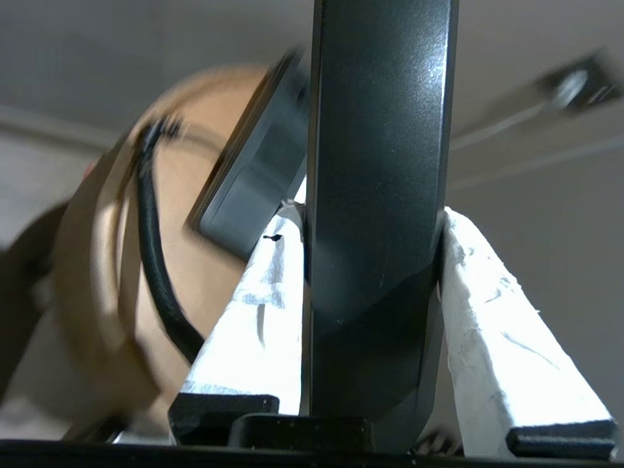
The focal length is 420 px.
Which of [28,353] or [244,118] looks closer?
[244,118]

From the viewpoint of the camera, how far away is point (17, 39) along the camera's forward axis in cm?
53.5

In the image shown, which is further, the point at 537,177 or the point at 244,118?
the point at 537,177

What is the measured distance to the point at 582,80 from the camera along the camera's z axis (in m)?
0.646

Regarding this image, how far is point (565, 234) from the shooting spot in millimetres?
927

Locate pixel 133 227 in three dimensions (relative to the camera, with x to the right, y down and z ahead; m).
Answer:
(-0.143, -0.005, 0.345)

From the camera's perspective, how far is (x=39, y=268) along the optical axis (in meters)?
0.805

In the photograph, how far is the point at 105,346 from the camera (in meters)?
0.325

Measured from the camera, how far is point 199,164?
39.4cm

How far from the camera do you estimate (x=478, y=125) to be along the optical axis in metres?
0.790

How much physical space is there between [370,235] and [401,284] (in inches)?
0.52

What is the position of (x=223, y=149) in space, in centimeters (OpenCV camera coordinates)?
(-8.5, -8.2, 41.1)

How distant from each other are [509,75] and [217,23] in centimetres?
42.9

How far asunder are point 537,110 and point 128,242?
0.714 m

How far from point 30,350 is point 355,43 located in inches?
35.50

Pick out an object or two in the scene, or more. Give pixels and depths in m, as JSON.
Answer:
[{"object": "phone handset", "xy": [377, 162], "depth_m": 0.090}]

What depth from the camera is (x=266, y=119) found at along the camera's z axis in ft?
1.319

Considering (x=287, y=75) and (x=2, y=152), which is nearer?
(x=287, y=75)
